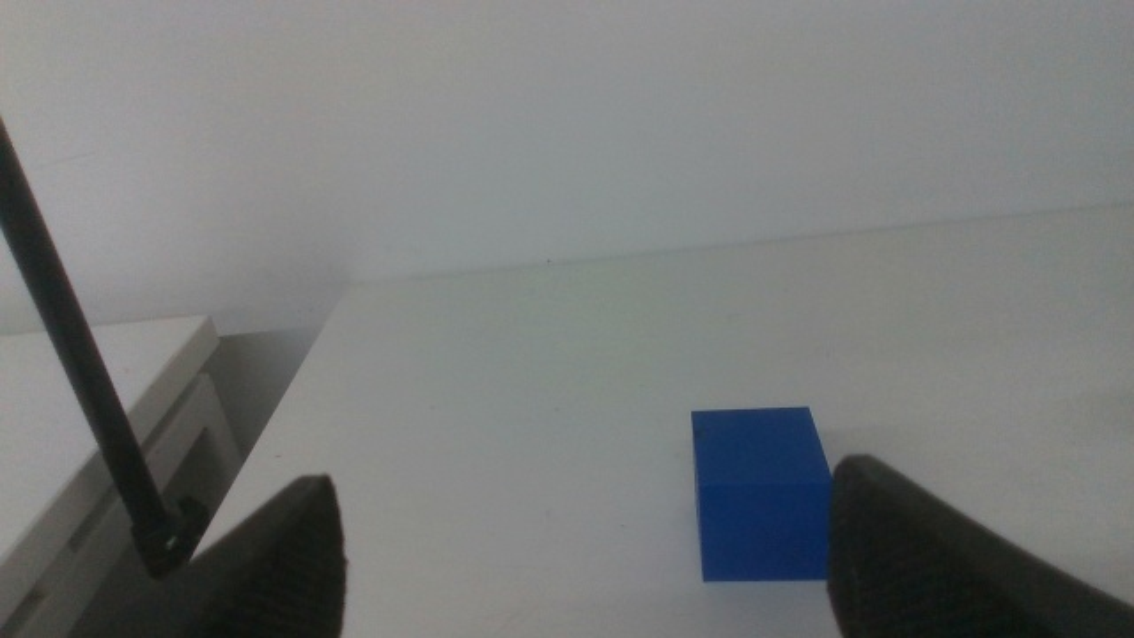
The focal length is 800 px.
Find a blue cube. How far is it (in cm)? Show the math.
Position in the image: (757, 449)
Endpoints: (759, 411), (766, 581)
Size in pixels = √((766 - 759)² + (581 - 411)²) = 170 px
True size ≈ 6.9 cm
Depth = focal length · true size / size in pixels = 800 · 6.9 / 170 = 32.5 cm
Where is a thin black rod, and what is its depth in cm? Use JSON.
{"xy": [22, 220], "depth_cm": 37.8}
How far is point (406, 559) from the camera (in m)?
0.372
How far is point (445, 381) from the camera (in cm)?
51.1
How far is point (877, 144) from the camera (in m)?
0.604
